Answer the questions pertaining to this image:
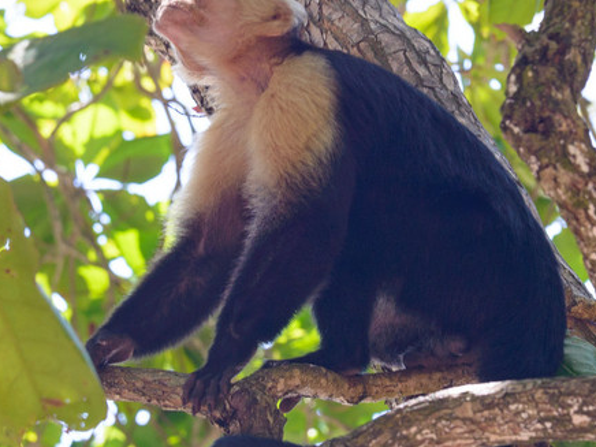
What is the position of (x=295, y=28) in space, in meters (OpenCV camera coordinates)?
(-0.01, -0.62, 5.96)

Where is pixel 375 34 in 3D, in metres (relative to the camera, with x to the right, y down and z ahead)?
(0.23, -0.57, 5.72)

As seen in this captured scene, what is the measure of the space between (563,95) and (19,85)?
127cm

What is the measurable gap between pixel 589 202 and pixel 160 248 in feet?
12.9

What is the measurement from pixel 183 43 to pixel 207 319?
897 mm

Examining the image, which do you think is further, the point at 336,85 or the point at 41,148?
the point at 41,148

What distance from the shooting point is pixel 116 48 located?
233 cm

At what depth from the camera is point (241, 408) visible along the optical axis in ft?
15.0

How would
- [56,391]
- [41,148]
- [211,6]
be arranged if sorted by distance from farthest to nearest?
[41,148] → [211,6] → [56,391]

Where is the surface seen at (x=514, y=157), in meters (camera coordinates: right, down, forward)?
(0.98, -0.30, 8.50)

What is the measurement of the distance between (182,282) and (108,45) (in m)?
3.55

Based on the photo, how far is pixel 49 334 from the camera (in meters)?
2.86

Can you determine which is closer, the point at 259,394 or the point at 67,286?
the point at 259,394

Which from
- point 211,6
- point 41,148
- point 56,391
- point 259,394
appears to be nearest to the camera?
point 56,391

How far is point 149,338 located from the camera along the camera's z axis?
5651 mm

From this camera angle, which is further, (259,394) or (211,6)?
(211,6)

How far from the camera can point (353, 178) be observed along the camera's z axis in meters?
5.27

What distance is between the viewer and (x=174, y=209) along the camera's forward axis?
20.7ft

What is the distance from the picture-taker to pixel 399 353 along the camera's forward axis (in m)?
5.69

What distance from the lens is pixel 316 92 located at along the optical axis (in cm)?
542

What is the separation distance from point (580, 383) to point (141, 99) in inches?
269

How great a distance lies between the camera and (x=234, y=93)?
6.27 m

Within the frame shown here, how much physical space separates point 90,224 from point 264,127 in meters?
3.59
